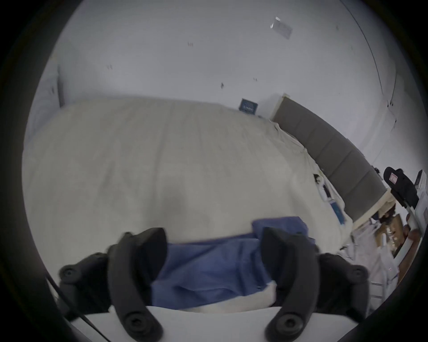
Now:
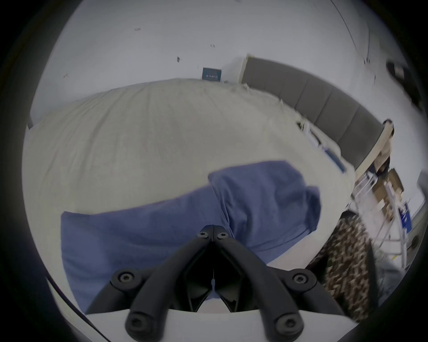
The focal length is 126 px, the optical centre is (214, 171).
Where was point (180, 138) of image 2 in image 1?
[232, 189]
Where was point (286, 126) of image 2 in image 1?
[305, 180]
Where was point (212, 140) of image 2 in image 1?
[253, 193]
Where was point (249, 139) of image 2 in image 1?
[277, 194]
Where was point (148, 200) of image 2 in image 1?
[214, 236]
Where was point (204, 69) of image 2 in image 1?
[243, 100]
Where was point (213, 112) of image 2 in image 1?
[253, 162]
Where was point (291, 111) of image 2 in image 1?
[312, 162]
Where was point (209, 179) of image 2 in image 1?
[253, 226]
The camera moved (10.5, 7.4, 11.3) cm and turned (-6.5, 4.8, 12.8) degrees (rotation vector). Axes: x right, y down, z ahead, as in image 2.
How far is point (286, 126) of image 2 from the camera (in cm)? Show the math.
Same point in image 1: (305, 180)
Lens distortion: too large to triangulate
Depth by eye ≈ 44.8 cm
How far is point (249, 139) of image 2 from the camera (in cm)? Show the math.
Same point in image 1: (277, 194)
Lens distortion: too large to triangulate
Depth by eye ≈ 32.7 cm
